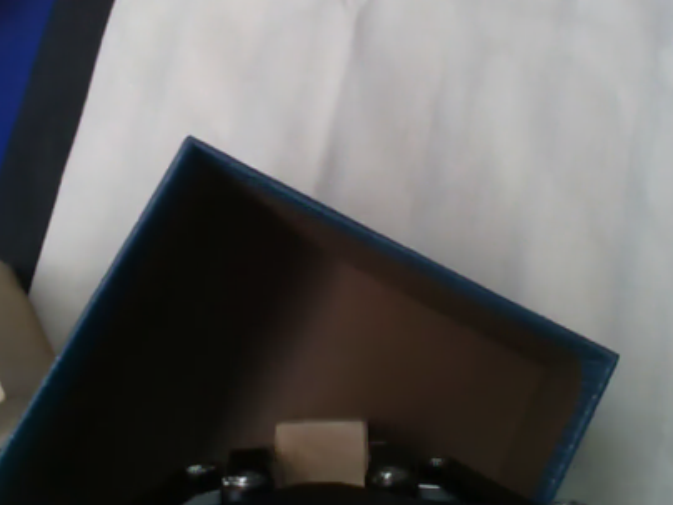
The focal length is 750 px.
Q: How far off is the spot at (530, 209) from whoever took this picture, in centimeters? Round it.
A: 30cm
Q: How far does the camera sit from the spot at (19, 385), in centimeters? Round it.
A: 24cm
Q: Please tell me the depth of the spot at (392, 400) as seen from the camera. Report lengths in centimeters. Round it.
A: 29cm
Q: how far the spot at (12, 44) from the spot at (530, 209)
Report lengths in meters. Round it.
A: 0.22m
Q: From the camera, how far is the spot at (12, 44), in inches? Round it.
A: 12in
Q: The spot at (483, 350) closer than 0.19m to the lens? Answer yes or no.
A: No
